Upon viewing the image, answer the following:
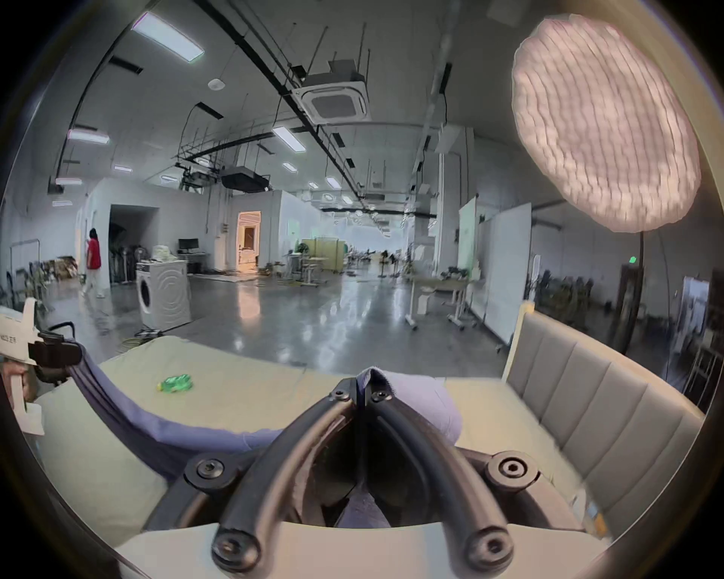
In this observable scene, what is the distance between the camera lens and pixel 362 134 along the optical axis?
565.2 cm

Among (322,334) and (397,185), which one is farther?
(397,185)

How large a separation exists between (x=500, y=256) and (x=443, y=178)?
11.287 feet

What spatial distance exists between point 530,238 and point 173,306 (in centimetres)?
428.9

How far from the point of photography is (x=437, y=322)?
3098 mm

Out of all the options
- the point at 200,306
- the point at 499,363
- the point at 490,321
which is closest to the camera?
the point at 499,363

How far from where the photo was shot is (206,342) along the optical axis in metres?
2.030

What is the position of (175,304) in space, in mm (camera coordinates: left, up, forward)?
(2304, -181, 1981)

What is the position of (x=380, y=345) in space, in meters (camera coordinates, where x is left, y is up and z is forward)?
(-0.205, -0.622, 2.332)

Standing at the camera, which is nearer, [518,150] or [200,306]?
[200,306]

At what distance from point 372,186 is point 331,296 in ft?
15.506

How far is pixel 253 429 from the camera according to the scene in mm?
550

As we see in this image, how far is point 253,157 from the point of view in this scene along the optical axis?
18.975 feet

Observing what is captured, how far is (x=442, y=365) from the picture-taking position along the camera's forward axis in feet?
6.143

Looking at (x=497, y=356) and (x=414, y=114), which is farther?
(x=414, y=114)

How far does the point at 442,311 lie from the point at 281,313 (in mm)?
2742

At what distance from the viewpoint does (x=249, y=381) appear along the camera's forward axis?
819mm

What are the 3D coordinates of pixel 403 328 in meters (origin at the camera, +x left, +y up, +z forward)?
(-0.557, -0.522, 2.846)

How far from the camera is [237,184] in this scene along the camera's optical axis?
5.740 meters

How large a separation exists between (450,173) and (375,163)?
302.7 centimetres

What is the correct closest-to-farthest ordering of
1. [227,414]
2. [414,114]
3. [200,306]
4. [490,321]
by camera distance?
[227,414] < [490,321] < [200,306] < [414,114]

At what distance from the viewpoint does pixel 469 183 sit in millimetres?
4885

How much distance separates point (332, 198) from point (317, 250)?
195.6 centimetres
